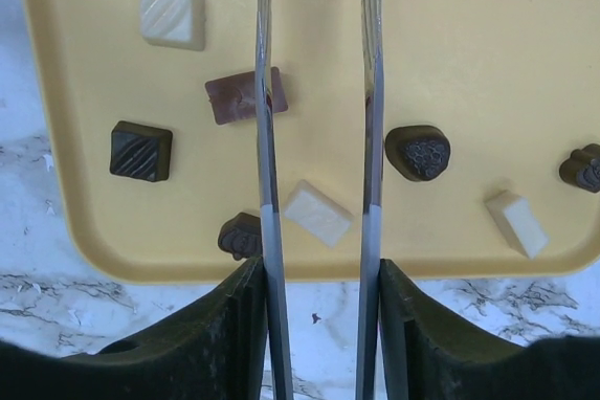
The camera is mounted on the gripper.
If the gripper must move toward the cream-white cube seen at <171, 10>, should it shift left or right in the camera image?
1) right
2) left
Answer: 2)
Would shoving the yellow tray seen at <529, 58> rightward bring it closer to the middle of the picture?
1) yes
2) no
Answer: 2)
